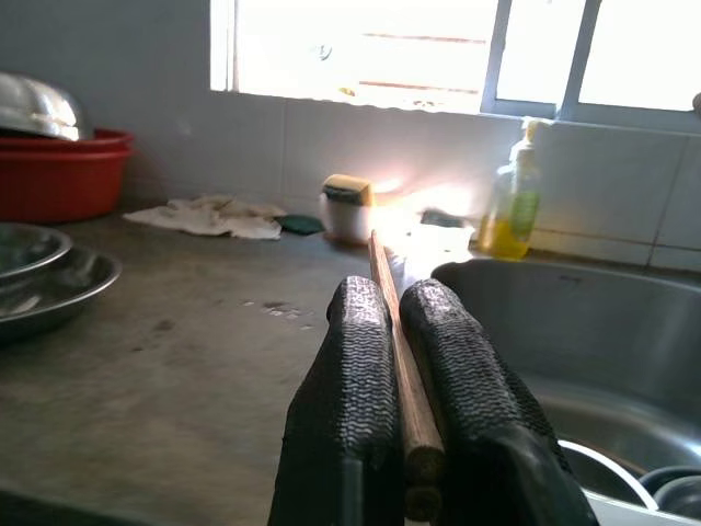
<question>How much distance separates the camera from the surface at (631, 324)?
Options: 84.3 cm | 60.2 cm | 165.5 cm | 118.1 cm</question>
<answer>60.2 cm</answer>
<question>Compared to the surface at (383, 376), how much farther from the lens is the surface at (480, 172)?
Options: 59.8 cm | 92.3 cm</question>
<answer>59.8 cm</answer>
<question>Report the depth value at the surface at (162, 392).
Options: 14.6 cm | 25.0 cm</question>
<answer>25.0 cm</answer>
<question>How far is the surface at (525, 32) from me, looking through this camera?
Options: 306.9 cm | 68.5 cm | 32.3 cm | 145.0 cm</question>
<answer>68.5 cm</answer>
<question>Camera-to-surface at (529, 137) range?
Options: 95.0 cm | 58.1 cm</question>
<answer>58.1 cm</answer>
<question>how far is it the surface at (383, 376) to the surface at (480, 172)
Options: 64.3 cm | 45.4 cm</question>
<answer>64.3 cm</answer>
